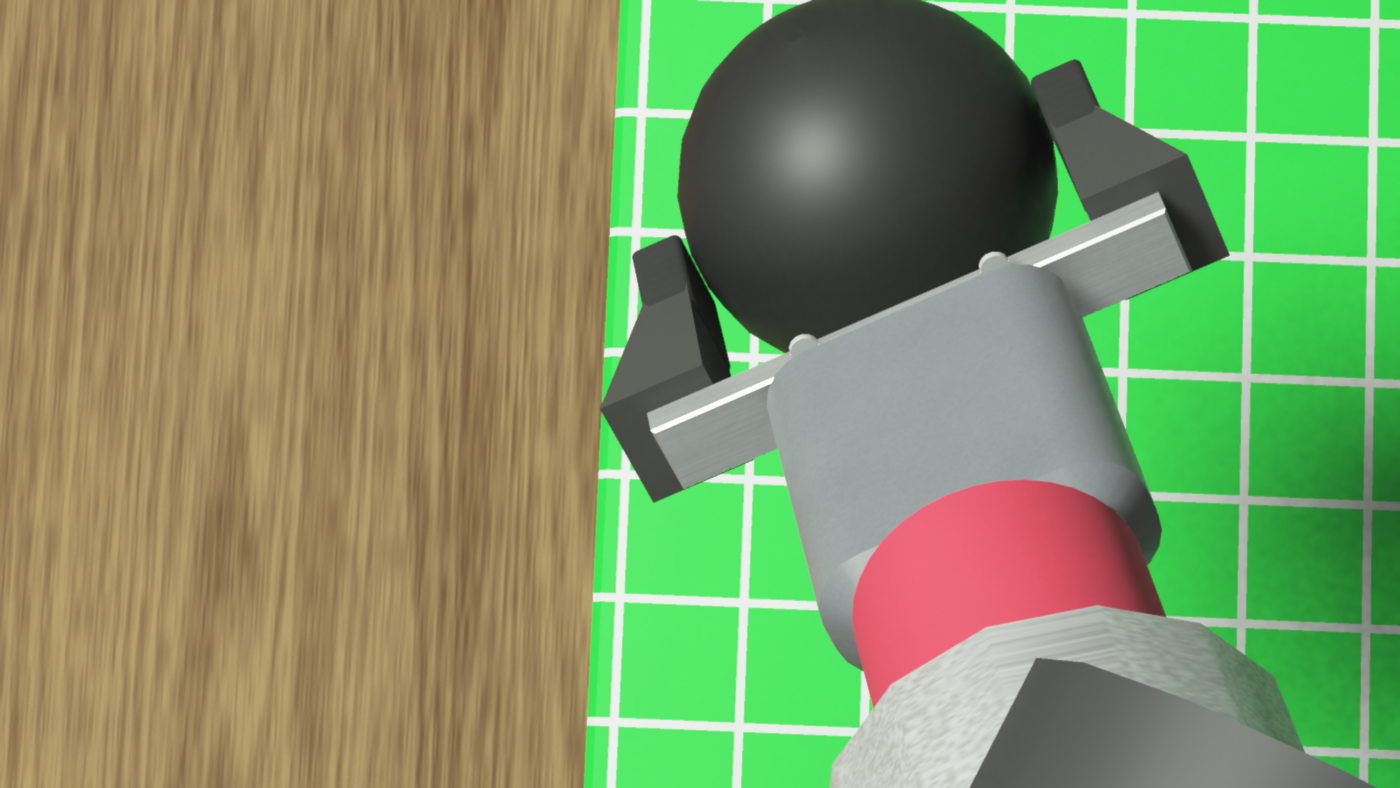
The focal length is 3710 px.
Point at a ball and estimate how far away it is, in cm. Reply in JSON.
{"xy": [859, 164], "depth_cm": 62.4}
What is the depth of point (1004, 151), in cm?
63.3
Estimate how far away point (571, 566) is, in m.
1.601
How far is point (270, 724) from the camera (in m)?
1.591
